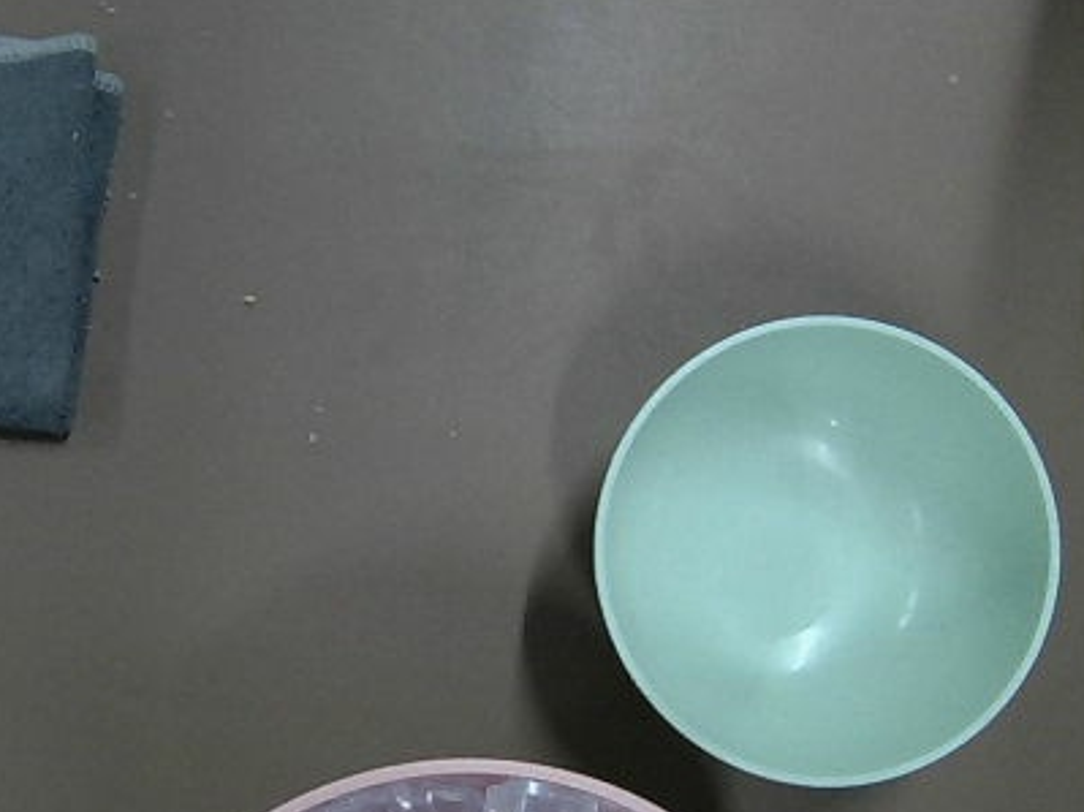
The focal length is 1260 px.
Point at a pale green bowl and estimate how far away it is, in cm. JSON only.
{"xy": [824, 544], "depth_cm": 40.5}
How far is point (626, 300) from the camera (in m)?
0.415
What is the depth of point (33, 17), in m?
0.411
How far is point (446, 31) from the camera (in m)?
0.416
